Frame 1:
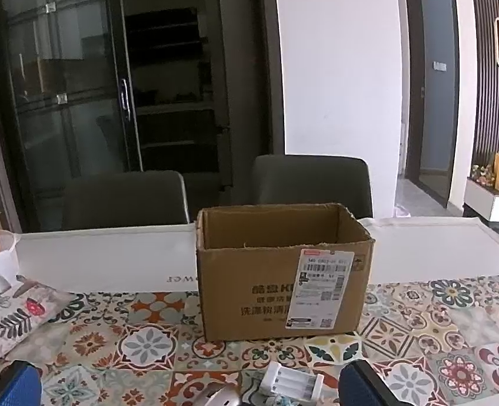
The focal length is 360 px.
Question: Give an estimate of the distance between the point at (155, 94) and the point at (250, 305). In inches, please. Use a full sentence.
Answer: The point at (155, 94) and the point at (250, 305) sit about 101.4 inches from each other.

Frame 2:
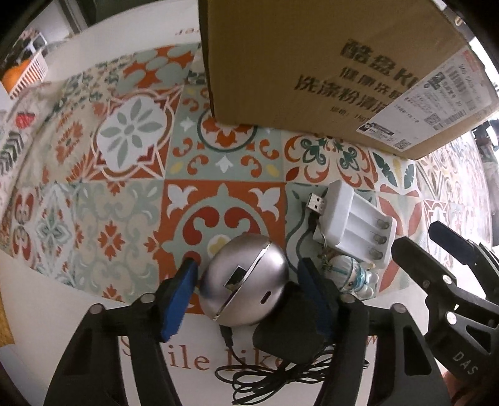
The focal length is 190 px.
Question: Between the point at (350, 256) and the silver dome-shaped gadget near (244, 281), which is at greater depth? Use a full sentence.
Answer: Comparing how far the point at (350, 256) and the silver dome-shaped gadget near (244, 281) are from the camera, the farther is the point at (350, 256).

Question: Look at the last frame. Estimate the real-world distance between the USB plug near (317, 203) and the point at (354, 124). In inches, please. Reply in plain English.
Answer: Straight-line distance, the USB plug near (317, 203) to the point at (354, 124): 2.9 inches.

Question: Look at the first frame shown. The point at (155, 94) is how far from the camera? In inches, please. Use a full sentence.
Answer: The range from the camera to the point at (155, 94) is 107.4 inches.

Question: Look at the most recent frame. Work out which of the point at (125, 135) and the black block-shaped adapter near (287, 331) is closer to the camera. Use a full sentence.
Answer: For the point at (125, 135) versus the black block-shaped adapter near (287, 331), closer to the camera is the black block-shaped adapter near (287, 331).

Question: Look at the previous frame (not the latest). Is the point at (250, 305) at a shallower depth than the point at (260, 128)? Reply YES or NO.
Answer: YES

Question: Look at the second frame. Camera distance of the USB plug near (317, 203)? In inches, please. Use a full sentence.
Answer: The USB plug near (317, 203) is at a depth of 5.2 inches.

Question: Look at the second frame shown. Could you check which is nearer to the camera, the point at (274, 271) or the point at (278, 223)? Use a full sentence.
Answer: Between the point at (274, 271) and the point at (278, 223), the one closer to the camera is the point at (274, 271).

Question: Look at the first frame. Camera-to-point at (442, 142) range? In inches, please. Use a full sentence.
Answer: The point at (442, 142) sits 144.5 inches from the camera.

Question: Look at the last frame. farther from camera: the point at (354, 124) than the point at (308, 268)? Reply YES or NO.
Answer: YES

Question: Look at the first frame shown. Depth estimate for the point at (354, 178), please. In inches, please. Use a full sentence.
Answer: By my estimate, the point at (354, 178) is 42.2 inches from the camera.

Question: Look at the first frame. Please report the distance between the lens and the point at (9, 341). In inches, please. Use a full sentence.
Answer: The point at (9, 341) sits 17.2 inches from the camera.

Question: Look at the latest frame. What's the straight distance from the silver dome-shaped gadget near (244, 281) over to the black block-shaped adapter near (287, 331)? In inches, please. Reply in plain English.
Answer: Straight-line distance, the silver dome-shaped gadget near (244, 281) to the black block-shaped adapter near (287, 331): 1.8 inches.

